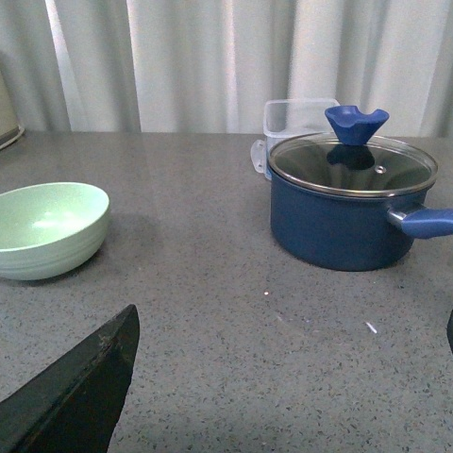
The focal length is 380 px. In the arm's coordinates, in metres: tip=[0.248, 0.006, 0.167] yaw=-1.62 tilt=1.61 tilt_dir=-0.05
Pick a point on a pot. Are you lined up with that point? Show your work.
Pot: at (350, 212)
Spot straight below the gripper: below the image
Offset right in the image ≈ 0.073 m
Offset up in the image ≈ 0.225 m
Image right, in the arm's axes = (cos(yaw), sin(yaw)) = (cos(-1.62), sin(-1.62)) = (-0.049, -0.999)
Image up, in the arm's axes = (-sin(yaw), cos(yaw)) = (0.999, -0.049)
Move = offset right * image right + offset up * image up = 0.073 * (-0.049, -0.999) + 0.225 * (0.999, -0.049) = (0.221, -0.084) m
Goal = tip + move = (0.248, 0.006) + (0.221, -0.084) = (0.469, -0.078) m
Length of the move = sqrt(0.221^2 + (-0.084)^2) = 0.236 m
Lined up (within 0.02 m)? 0.236 >= 0.02, so no
